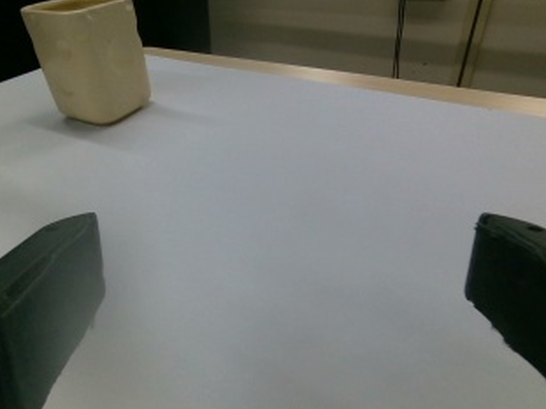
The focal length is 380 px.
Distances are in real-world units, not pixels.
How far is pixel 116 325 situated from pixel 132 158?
0.173 meters

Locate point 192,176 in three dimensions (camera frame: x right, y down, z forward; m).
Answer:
(-0.064, -0.022, 0.299)

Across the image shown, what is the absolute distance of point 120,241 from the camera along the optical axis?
241mm

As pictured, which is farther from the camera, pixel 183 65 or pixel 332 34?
pixel 332 34

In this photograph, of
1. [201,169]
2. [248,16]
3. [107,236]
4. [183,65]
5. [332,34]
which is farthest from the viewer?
[248,16]

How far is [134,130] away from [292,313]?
0.260 m

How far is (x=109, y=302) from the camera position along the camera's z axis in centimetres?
20.2

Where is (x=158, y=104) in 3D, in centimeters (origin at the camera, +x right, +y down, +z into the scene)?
(-12.8, -11.2, 41.7)

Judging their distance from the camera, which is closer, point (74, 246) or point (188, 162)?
point (74, 246)

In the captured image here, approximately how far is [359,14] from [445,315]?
1422mm

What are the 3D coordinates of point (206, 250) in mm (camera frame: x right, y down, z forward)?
(-41, 28, 233)

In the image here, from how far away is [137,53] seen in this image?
1.236ft

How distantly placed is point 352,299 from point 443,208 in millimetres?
101

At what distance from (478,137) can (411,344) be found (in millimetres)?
218

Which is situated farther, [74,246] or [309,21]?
[309,21]

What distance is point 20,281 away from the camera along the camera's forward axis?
60 mm

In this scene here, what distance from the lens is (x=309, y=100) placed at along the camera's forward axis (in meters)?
0.403

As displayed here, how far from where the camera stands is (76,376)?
0.169 metres

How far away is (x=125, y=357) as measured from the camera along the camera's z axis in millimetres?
177

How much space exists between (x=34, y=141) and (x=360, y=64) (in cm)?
134.9

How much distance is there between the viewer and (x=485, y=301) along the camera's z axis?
0.090 metres

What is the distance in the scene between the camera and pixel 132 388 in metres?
0.164

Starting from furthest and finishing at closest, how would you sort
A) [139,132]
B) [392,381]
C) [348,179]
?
1. [139,132]
2. [348,179]
3. [392,381]
